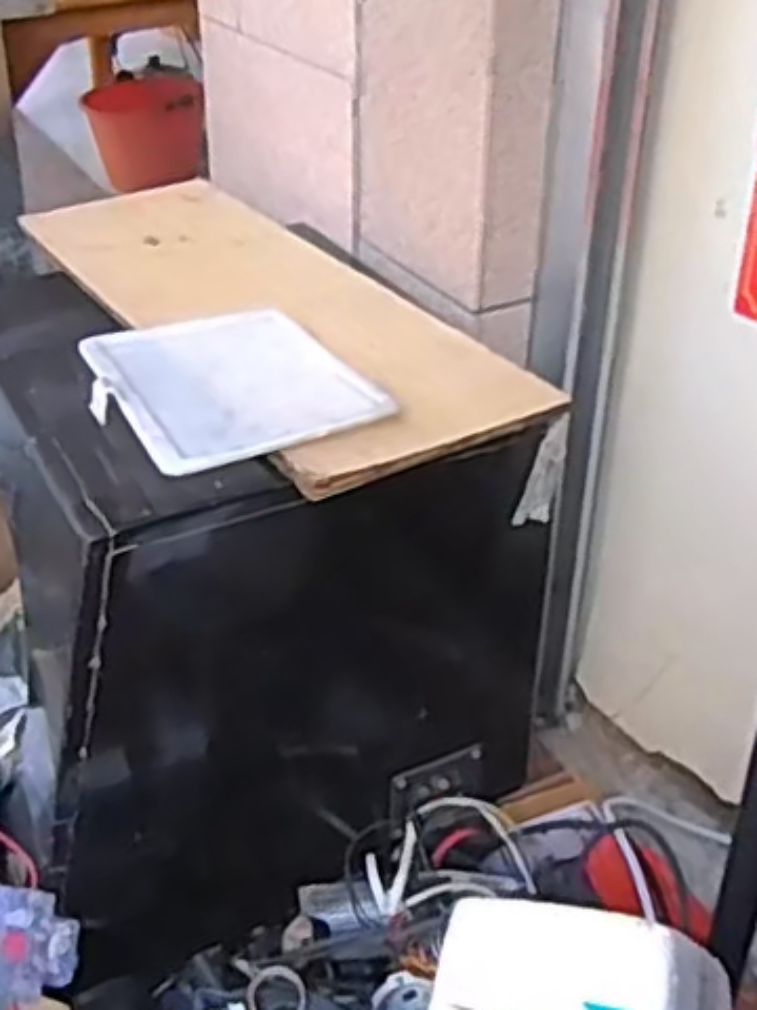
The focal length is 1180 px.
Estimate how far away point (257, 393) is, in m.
0.916
